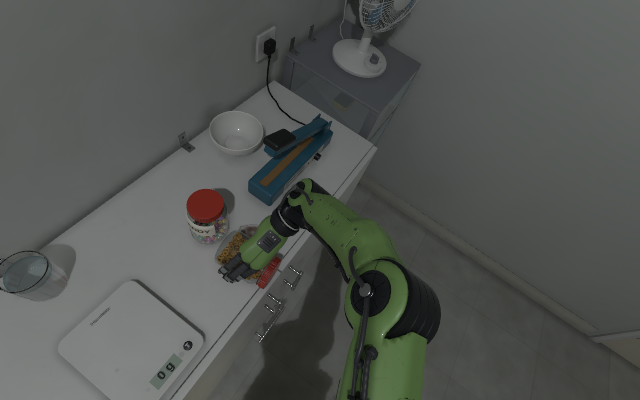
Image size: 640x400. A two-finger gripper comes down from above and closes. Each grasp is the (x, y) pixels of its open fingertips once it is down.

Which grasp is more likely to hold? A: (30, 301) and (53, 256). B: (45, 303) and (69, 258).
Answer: A

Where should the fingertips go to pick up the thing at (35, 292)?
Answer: [[21, 302], [60, 260]]

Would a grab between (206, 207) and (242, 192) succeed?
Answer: No

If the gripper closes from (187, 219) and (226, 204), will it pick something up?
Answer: Yes

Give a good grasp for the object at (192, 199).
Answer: [[185, 214], [227, 207]]

